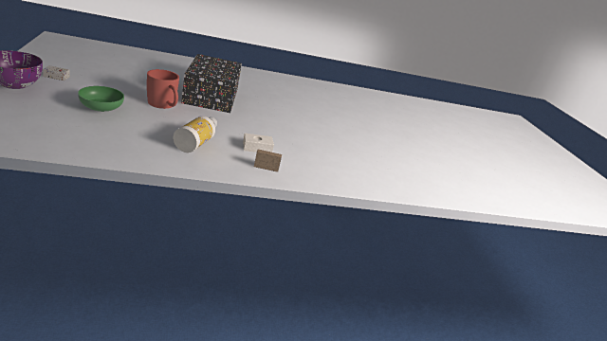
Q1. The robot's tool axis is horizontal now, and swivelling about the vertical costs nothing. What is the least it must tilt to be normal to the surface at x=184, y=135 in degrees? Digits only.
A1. 0

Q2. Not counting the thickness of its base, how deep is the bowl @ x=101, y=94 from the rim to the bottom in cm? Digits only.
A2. 2.9

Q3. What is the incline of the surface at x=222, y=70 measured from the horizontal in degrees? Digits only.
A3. 0

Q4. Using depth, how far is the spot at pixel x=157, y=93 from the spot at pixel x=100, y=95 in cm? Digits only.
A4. 14.4

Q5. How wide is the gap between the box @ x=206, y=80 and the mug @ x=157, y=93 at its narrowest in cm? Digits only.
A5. 1.6

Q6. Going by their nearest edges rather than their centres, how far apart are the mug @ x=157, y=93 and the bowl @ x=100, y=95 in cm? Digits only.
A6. 6.8

